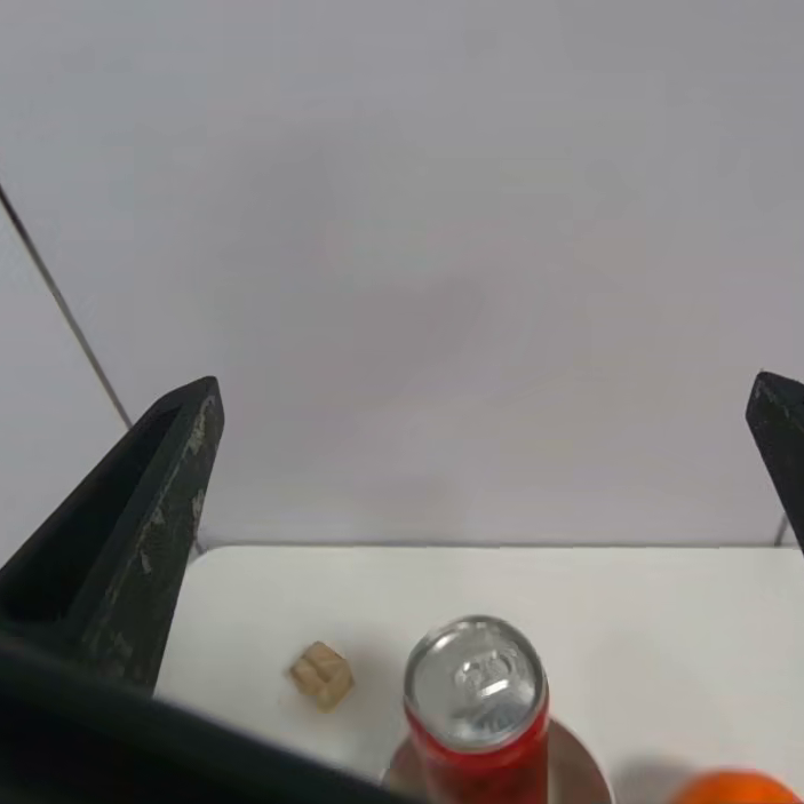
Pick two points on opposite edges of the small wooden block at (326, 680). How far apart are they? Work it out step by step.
True span ≈ 3.6 cm
Endpoints: (300, 655), (344, 696)
Span in the image = √((344 − 300)² + (696 − 655)²) = 60 px
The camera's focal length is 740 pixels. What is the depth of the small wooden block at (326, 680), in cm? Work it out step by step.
Distance = focal length × true span ÷ span in the image = 740 × 3.6 ÷ 60 = 44.4 cm
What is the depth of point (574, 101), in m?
0.297
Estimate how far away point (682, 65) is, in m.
0.283
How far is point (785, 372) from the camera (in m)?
0.381
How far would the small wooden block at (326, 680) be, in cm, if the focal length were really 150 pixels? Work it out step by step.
Distance = focal length × true span ÷ span in the image = 150 × 3.6 ÷ 60 = 9.0 cm
